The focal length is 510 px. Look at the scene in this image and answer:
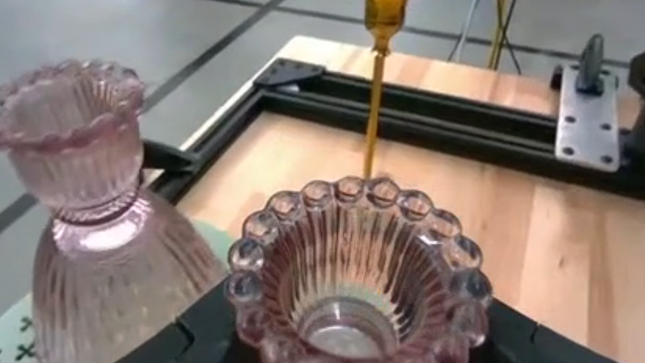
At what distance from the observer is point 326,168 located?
0.46 m

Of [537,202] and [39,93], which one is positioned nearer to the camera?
[39,93]

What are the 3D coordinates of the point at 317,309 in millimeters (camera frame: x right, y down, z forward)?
(-1, 24, 97)

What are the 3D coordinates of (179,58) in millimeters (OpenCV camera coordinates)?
(-690, -589, 2407)

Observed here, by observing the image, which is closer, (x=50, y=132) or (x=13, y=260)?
(x=50, y=132)

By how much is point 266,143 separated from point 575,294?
28.7cm

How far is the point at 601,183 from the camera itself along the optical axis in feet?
1.44

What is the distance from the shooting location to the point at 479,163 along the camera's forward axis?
47.0 centimetres

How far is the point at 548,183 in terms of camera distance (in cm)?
44.8

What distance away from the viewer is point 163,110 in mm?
2066

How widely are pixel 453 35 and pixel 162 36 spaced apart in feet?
4.92

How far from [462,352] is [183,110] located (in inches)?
82.83

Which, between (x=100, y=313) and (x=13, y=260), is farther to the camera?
(x=13, y=260)

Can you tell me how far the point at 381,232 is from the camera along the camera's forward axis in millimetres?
90

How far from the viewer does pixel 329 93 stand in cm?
54.2

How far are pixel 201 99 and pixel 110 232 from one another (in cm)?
208.4

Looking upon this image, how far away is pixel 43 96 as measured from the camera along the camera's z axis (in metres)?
0.12
